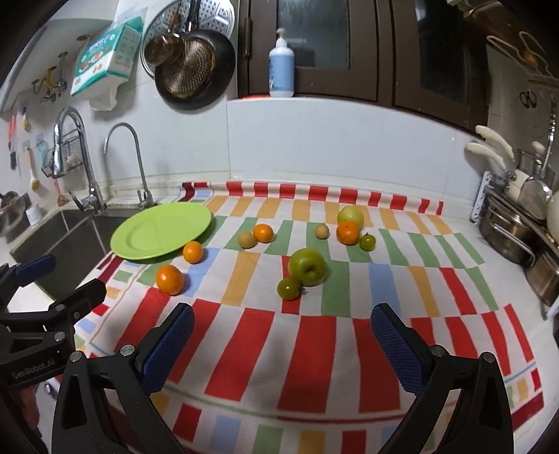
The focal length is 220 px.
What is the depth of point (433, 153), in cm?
41.3
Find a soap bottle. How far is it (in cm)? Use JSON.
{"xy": [282, 57], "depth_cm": 35.2}
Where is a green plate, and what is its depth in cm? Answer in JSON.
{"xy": [160, 229], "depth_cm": 39.1}
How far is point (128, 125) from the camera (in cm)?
35.1
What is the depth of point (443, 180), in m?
0.445
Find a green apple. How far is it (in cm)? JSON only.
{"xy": [307, 264], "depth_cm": 26.4}
